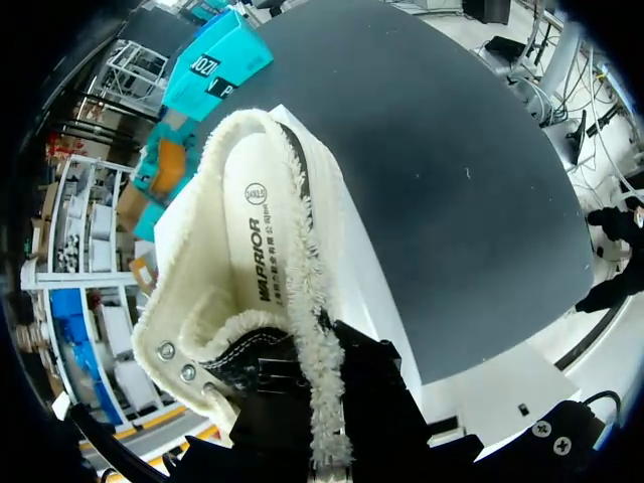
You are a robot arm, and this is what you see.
Prompt: How far apart, point to point, are the point at (x=384, y=245) and the point at (x=326, y=119)? Give it in centimetres. Reply in plain English.
Response: They're about 23.4 centimetres apart.

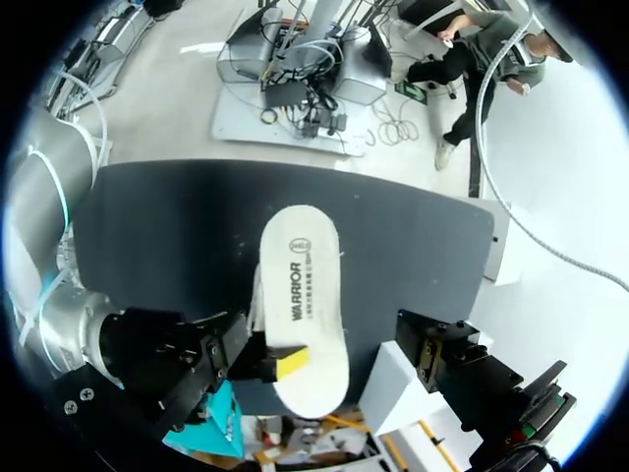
Prompt: How far apart, point to point, are the point at (x=482, y=215) and the insole at (x=303, y=285)? Give it in centimetres. Reply in plain English.
Response: They're about 58.7 centimetres apart.

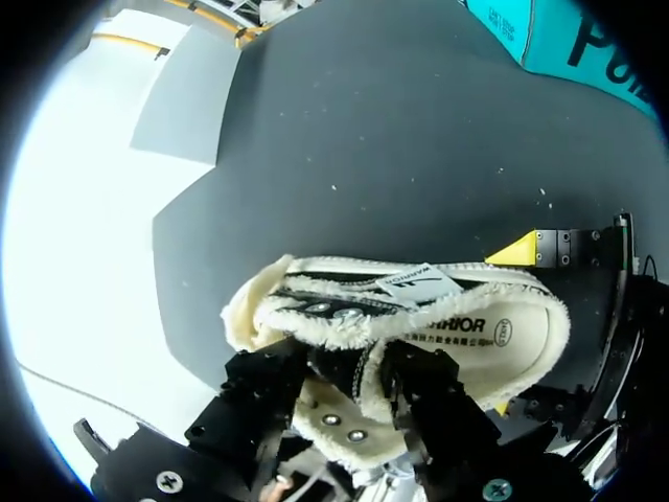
Prompt: How far apart, point to point, are the point at (x=300, y=244) and the point at (x=206, y=123)? Give it in centimetres. Reply in plain English.
Response: They're about 25.1 centimetres apart.

